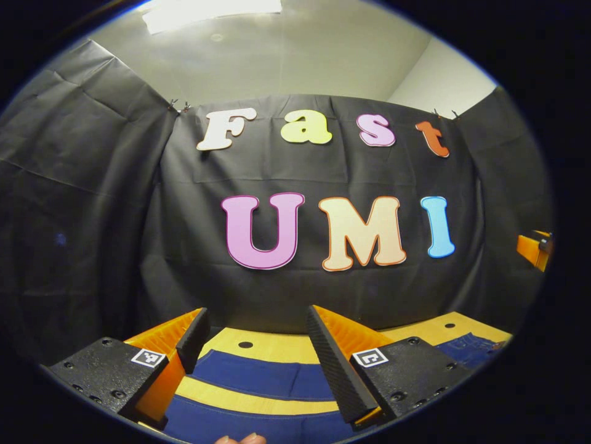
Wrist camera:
(1) what depth is the surface at x=295, y=134 at
(A) 1.234 m
(B) 0.830 m
Solution: B
(2) Estimate depth: the surface at x=370, y=221.
(A) 1.511 m
(B) 0.735 m
Solution: B
(3) Please estimate how far the surface at x=295, y=134 lies from the surface at x=348, y=269.
(A) 0.149 m
(B) 0.688 m
(C) 0.069 m
(D) 0.320 m
Solution: B
(4) Where along the depth axis is the surface at x=207, y=265, counting from the camera?
(A) 0.692 m
(B) 0.350 m
Solution: A
(5) the depth at the surface at x=325, y=341?
(A) 0.102 m
(B) 0.207 m
Solution: A
(6) The surface at x=348, y=269 and the surface at x=249, y=374: which is further from the camera?
(A) the surface at x=348, y=269
(B) the surface at x=249, y=374
Solution: A
